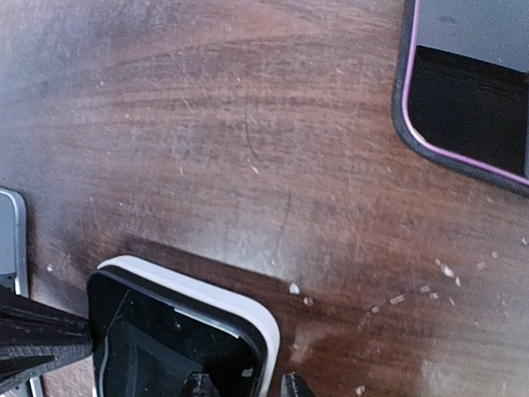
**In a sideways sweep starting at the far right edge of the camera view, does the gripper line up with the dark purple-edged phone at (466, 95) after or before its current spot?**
before

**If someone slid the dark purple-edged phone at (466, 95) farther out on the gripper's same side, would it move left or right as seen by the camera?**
right

